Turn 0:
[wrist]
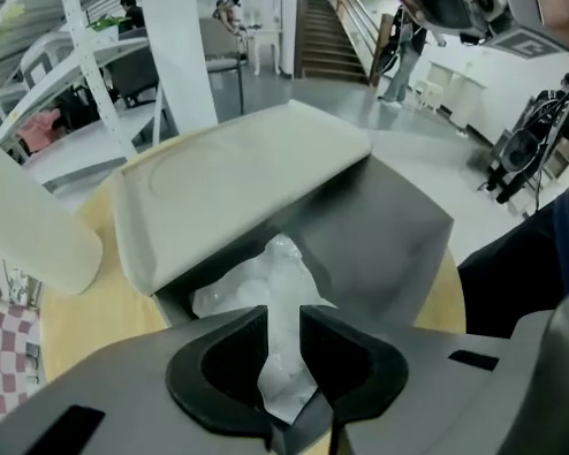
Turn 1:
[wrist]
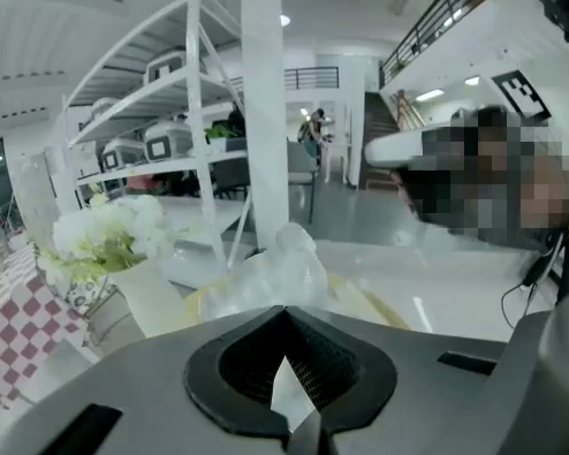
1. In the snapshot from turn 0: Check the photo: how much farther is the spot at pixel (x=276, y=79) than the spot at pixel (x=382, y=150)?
0.82 m
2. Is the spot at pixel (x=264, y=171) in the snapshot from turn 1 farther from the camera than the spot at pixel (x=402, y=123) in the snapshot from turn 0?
no
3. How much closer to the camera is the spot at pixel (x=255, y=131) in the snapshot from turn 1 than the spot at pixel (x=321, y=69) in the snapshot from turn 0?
1.10 m
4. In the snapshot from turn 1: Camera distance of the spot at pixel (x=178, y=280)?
1.24 m
